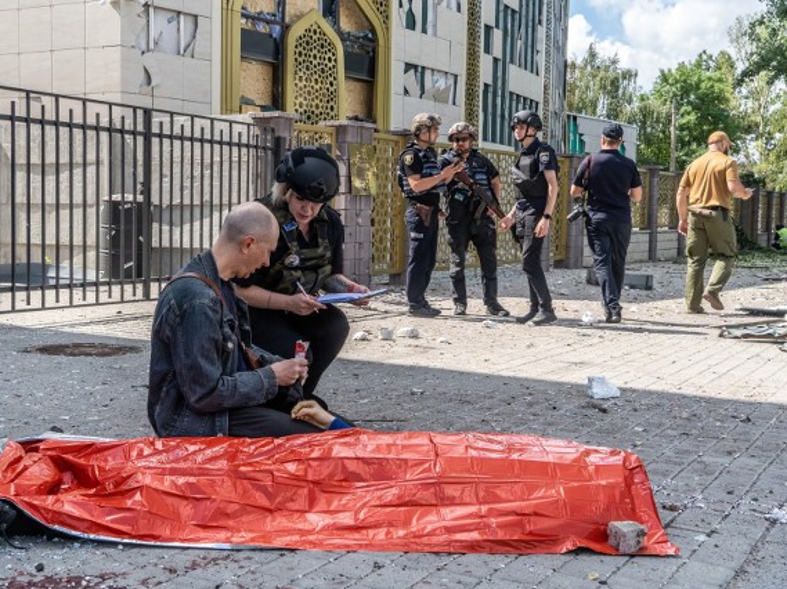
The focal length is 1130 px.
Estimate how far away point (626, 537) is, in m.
4.047
